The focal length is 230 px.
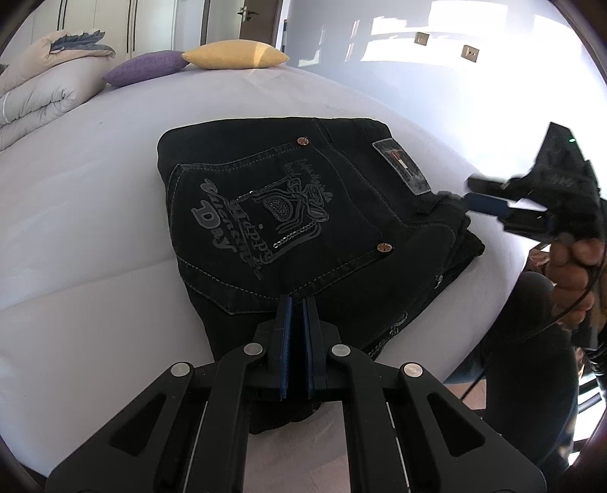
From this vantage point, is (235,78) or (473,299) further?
(235,78)

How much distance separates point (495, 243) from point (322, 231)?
0.813ft

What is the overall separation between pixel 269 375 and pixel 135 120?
508 millimetres

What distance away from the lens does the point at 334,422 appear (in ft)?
0.33

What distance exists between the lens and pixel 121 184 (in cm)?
20.3

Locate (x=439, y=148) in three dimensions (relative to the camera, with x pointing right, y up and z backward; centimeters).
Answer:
(27.8, 19.3, -38.4)

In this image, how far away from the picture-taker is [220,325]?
0.336 ft

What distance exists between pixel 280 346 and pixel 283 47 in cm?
352.8

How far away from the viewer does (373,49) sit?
1.25 meters

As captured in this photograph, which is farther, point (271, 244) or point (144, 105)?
point (144, 105)

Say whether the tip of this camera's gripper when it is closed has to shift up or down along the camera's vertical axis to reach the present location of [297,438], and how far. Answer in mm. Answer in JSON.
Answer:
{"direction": "down", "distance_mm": 69}

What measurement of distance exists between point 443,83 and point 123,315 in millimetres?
1569

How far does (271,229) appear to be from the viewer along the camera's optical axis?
0.14m

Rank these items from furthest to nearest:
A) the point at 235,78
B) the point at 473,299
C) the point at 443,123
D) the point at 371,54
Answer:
the point at 371,54 → the point at 443,123 → the point at 235,78 → the point at 473,299

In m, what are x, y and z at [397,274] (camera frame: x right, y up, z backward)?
(0.060, -0.019, -0.138)

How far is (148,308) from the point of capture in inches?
5.02

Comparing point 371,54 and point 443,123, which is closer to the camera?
point 443,123

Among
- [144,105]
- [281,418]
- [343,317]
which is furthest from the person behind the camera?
[144,105]

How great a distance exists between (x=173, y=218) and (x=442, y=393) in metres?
0.15

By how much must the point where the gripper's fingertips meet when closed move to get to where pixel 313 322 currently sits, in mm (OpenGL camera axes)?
(5, 3, 38)

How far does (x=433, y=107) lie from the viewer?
3.441 ft

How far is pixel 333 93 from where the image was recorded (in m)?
0.53

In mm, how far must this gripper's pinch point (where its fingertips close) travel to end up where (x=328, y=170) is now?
111

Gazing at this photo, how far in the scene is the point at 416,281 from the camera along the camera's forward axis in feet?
0.45

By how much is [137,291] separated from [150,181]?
0.454 feet

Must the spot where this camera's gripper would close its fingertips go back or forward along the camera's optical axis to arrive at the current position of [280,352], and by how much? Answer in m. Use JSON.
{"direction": "back", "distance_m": 0.057}

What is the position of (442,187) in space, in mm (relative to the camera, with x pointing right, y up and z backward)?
(197, 79, -279)
